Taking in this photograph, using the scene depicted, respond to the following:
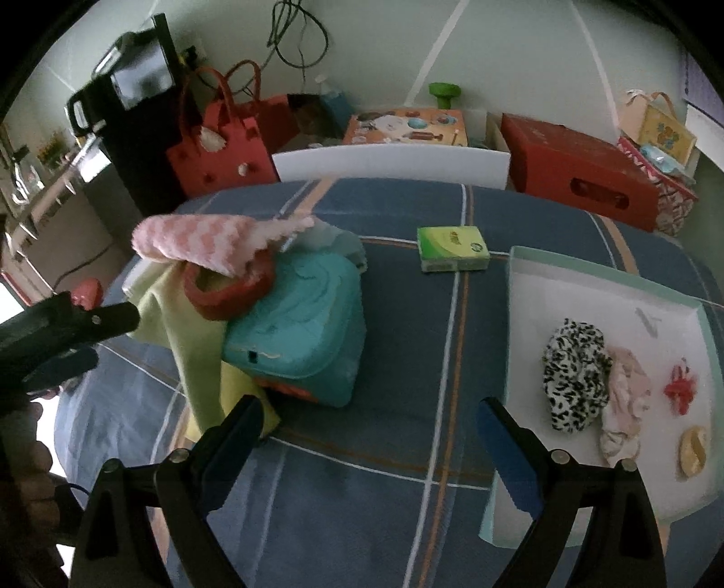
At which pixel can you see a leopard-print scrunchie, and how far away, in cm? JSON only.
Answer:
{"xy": [573, 376], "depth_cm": 14.5}

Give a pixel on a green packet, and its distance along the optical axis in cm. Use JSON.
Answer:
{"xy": [453, 249], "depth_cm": 24.1}

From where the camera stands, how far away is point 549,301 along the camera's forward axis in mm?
215

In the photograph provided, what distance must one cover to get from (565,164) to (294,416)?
54.4cm

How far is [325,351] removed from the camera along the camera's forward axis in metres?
0.134

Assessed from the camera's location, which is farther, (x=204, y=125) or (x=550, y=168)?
(x=204, y=125)

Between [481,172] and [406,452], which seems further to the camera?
[481,172]

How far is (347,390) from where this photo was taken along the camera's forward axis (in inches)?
7.30

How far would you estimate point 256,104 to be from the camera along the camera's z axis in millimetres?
426

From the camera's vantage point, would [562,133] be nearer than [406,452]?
No

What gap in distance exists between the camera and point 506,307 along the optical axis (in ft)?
0.730

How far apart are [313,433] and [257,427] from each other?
0.099m

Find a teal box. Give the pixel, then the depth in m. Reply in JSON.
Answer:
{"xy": [303, 335], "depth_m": 0.136}

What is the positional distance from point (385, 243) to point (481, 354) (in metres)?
0.154

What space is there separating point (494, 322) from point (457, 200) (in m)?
0.191

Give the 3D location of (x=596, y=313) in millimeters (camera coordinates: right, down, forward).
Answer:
(219, -4, 198)

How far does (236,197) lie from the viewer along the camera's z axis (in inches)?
16.43

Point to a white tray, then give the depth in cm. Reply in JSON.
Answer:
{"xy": [588, 294], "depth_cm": 21.1}

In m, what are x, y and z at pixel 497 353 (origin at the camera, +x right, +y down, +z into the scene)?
(0.102, 0.028, 0.199)

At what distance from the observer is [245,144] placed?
423mm

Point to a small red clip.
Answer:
(681,389)

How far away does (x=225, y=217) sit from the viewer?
14.5cm

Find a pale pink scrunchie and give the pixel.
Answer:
(627, 398)
